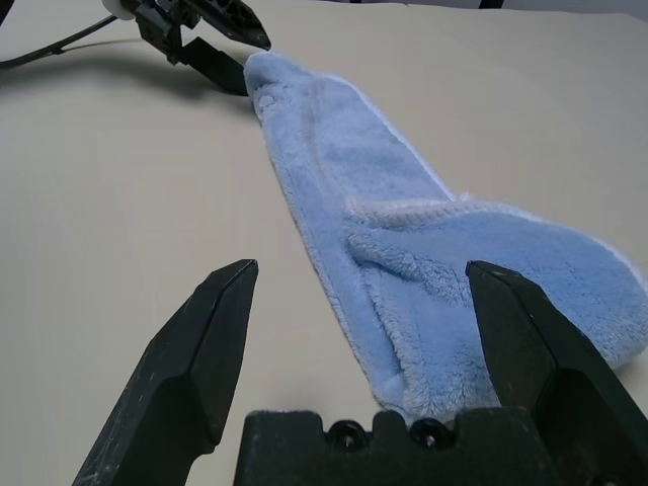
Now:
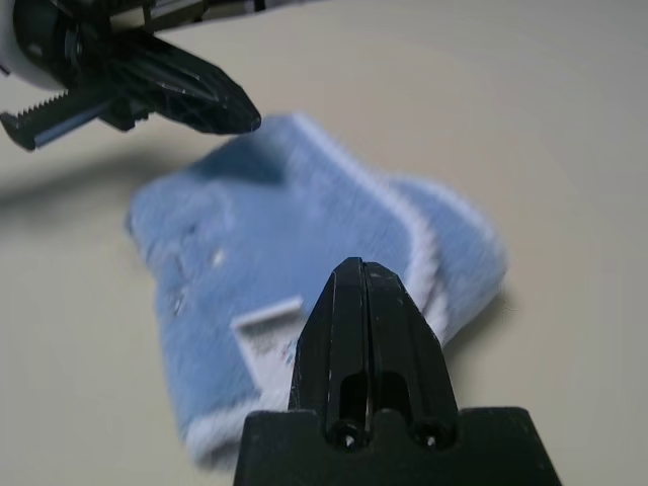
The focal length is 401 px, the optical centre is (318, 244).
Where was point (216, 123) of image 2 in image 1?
moved
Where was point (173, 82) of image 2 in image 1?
moved
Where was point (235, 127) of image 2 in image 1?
moved
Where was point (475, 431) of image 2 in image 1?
on the gripper
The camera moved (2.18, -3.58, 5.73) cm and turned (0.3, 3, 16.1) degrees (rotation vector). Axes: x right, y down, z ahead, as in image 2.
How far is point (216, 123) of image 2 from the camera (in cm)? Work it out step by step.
Same point in image 1: it moved, so can't triangulate
Estimated depth ≈ 20.4 cm
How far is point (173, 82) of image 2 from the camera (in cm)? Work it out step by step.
Same point in image 1: it moved, so can't triangulate
Estimated depth ≈ 19.5 cm
